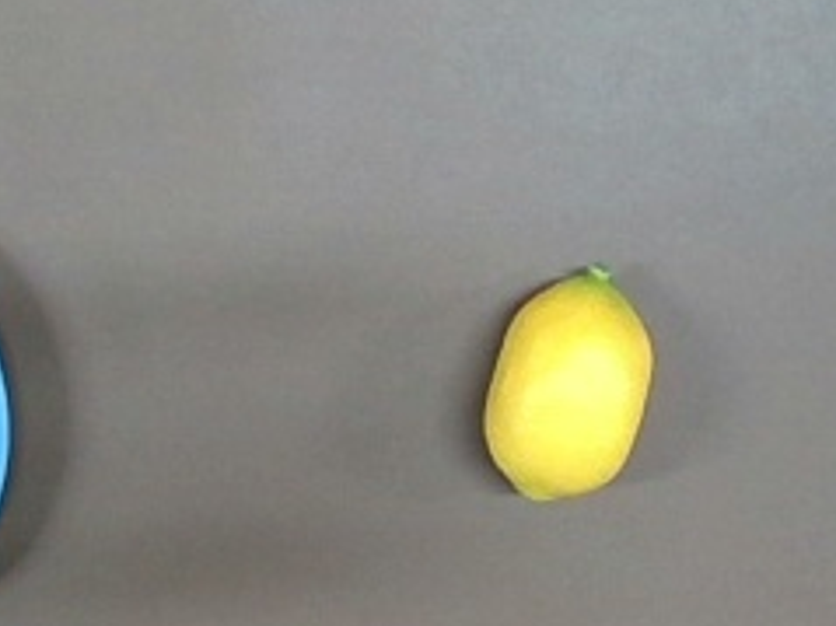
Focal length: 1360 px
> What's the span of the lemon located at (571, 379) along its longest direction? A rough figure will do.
Roughly 0.09m.
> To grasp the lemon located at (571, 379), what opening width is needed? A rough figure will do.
Roughly 0.06m.
